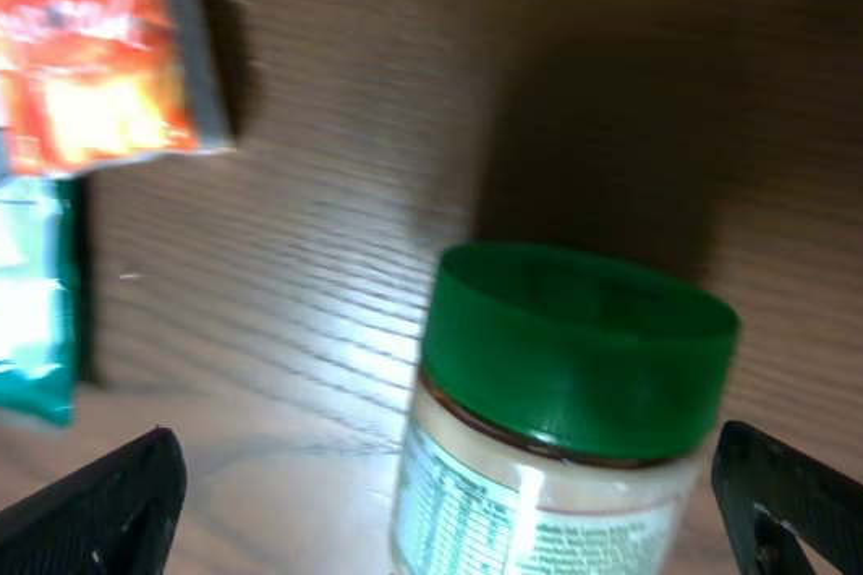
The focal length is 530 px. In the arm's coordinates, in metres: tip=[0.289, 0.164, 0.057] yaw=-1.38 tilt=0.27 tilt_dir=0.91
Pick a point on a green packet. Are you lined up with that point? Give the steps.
Green packet: pixel (2, 276)
Going straight down, the gripper lands at: (443, 456)
Error right in the image ≈ -0.155 m
Error up in the image ≈ 0.018 m
Image right, in the arm's axes = (cos(yaw), sin(yaw)) = (cos(-1.38), sin(-1.38)) = (0.190, -0.982)
Image up, in the arm's axes = (-sin(yaw), cos(yaw)) = (0.982, 0.190)
Move = error right × image right + error up × image up = -0.155 × (0.190, -0.982) + 0.018 × (0.982, 0.190) = (-0.012, 0.156) m
Goal = tip + move = (0.289, 0.164) + (-0.012, 0.156) = (0.277, 0.320) m
Length of the move = √((-0.012)² + 0.156²) = 0.156 m
Lined up (within 0.02 m)? 0.156 ≥ 0.02, so no
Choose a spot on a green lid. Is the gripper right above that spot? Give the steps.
Green lid: pixel (578, 345)
Going straight down, the gripper lands at: (443, 456)
Error right in the image ≈ 0.025 m
Error up in the image ≈ 0.023 m
Image right, in the arm's axes = (cos(yaw), sin(yaw)) = (cos(-1.38), sin(-1.38)) = (0.190, -0.982)
Image up, in the arm's axes = (-sin(yaw), cos(yaw)) = (0.982, 0.190)
Move = error right × image right + error up × image up = 0.025 × (0.190, -0.982) + 0.023 × (0.982, 0.190) = (0.027, -0.020) m
Goal = tip + move = (0.289, 0.164) + (0.027, -0.020) = (0.316, 0.144) m
Length of the move = √(0.027² + (-0.020)²) = 0.034 m
Lined up (within 0.02 m)? 0.034 ≥ 0.02, so no
